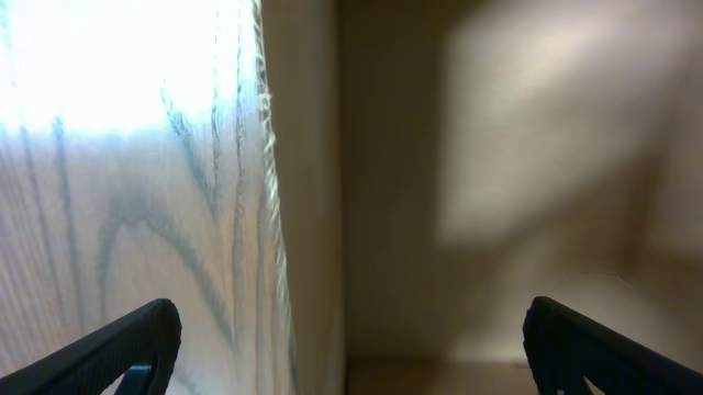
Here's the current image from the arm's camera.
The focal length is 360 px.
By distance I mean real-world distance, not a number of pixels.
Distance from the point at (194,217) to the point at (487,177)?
13.7 centimetres
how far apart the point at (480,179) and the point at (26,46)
20.2 centimetres
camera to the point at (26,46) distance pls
14.9 centimetres
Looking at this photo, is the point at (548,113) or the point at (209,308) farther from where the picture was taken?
The point at (209,308)
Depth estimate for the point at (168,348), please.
9.3 centimetres
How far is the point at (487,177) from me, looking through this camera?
15.5 centimetres
